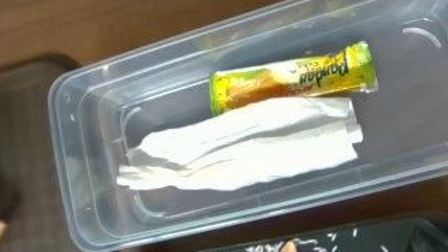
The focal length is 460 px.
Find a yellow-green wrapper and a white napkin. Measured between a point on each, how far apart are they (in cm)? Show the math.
Yellow-green wrapper: pixel (339, 71), depth ≈ 36.4 cm
White napkin: pixel (283, 138), depth ≈ 35.8 cm
Difference across the image ≈ 7.0 cm
Depth difference = 36.4 − 35.8 = 0.6 cm
Straight-line distance = √(difference across the image² + depth difference²) = √(7.0² + 0.6²) = 7.0 cm
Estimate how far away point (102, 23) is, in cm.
45.6
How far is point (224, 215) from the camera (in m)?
0.375
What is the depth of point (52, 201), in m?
0.438
